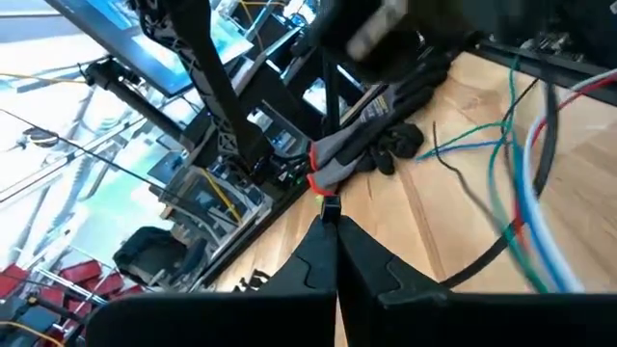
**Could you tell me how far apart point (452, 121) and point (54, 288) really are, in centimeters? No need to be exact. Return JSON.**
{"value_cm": 415}

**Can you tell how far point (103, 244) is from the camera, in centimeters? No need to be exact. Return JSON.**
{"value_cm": 353}

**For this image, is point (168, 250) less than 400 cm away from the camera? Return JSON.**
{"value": true}

